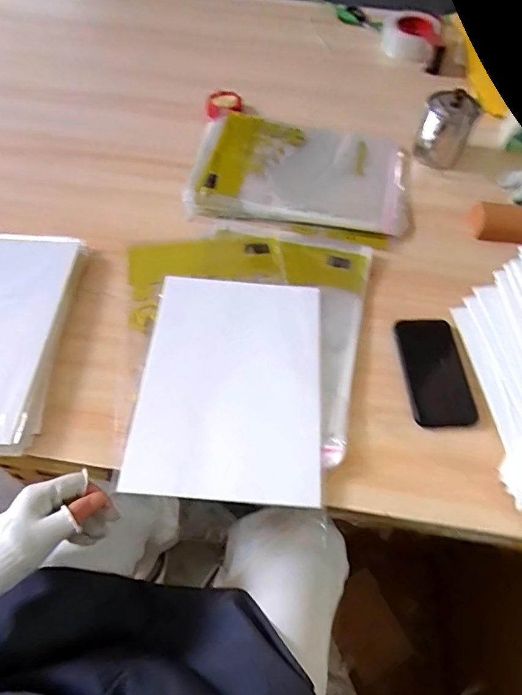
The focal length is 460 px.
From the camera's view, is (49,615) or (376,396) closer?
(49,615)

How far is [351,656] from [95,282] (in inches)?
40.06

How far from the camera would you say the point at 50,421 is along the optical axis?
1.718 feet

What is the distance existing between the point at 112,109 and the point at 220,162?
29.0 cm

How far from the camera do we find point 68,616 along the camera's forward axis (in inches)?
18.37

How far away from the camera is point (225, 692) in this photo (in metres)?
0.426

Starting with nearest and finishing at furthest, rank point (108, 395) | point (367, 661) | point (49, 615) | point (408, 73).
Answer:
1. point (49, 615)
2. point (108, 395)
3. point (408, 73)
4. point (367, 661)

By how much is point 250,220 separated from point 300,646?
21.74 inches

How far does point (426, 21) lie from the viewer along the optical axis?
37.24 inches

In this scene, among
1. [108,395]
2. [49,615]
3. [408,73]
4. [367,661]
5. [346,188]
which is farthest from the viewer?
[367,661]

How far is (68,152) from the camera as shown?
0.760 meters

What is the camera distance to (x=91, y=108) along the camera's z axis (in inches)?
34.26

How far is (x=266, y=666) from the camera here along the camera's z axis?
17.44 inches

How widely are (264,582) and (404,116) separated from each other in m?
0.934

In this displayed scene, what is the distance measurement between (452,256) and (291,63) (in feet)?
1.980

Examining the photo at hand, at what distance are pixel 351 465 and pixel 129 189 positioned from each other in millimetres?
567

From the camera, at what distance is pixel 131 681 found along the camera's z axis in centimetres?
40.4

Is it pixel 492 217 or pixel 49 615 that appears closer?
pixel 49 615

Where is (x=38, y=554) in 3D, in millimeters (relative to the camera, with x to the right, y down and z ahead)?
(-203, 189, 421)

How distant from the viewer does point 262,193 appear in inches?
28.03

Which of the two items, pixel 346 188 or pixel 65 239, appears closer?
pixel 65 239

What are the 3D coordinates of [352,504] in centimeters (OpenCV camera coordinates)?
(9.7, 16.6, 48.6)

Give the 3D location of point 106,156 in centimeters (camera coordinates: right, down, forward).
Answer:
(-26.0, -32.2, 77.4)
